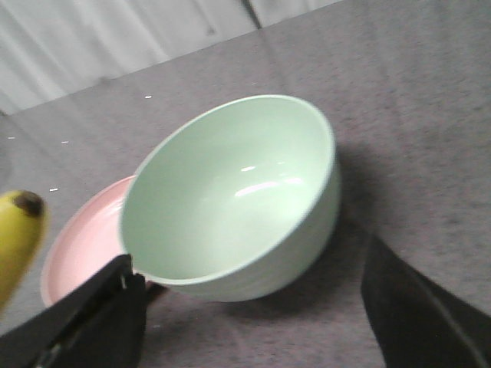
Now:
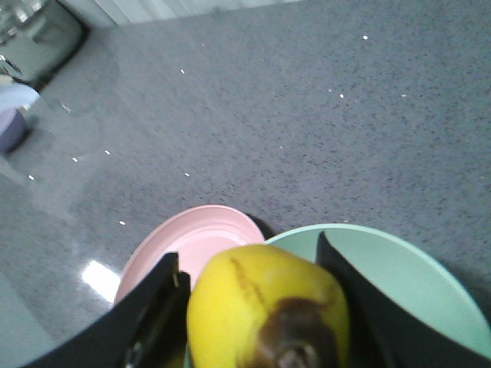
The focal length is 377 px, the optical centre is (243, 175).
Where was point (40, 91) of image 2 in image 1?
out of view
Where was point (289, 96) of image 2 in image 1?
[173, 109]
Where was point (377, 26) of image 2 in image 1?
[228, 57]
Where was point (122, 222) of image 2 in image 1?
hidden
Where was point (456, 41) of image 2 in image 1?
[279, 50]
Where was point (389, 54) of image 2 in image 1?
[239, 68]
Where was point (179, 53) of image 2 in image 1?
[72, 114]
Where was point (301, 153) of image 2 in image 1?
hidden
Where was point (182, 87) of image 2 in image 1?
[78, 133]
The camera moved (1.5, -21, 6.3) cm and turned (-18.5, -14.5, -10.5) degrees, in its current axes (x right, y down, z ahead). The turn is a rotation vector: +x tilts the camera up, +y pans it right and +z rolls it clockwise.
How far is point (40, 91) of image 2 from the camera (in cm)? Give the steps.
Match in image 1: out of view, so can't triangulate
Depth by eye: about 100.4 cm
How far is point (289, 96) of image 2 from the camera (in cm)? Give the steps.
Match in image 1: (173, 109)
Lens distortion: small
Corrected for the turn = (173, 109) rotated by (18.5, 14.5, 10.5) degrees = (294, -32)
Parallax in y = -32 - 96 = -128 px
Pixels from centre = -32 - 175 = -207 px
Depth = (focal length * move down - pixels from centre * move ahead) / parallax = (377 * (-21) - (-207) * 6.3) / (-128) = (-7917 - (-1304.1)) / (-128) = -6612.9 / (-128) = 51.7 cm
